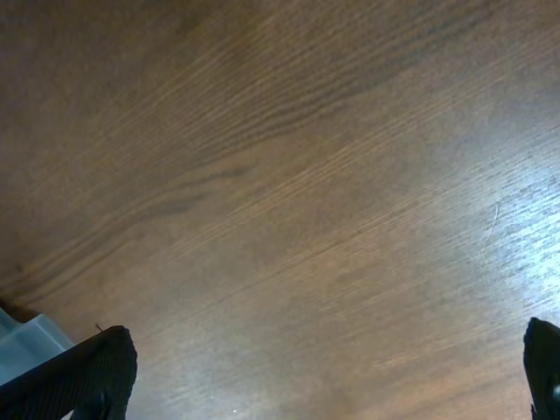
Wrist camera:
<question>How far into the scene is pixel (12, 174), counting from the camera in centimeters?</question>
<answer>Approx. 29.0 cm</answer>
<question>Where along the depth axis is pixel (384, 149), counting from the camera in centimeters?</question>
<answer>Approx. 22.9 cm</answer>
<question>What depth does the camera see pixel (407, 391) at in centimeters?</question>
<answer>Approx. 29.6 cm</answer>
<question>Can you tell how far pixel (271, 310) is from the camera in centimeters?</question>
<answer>Approx. 29.1 cm</answer>
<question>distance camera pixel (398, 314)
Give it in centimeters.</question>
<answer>Approx. 27.1 cm</answer>
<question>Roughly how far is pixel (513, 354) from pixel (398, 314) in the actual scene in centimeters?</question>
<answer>Approx. 9.2 cm</answer>
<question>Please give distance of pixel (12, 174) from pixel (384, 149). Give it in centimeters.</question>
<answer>Approx. 26.5 cm</answer>
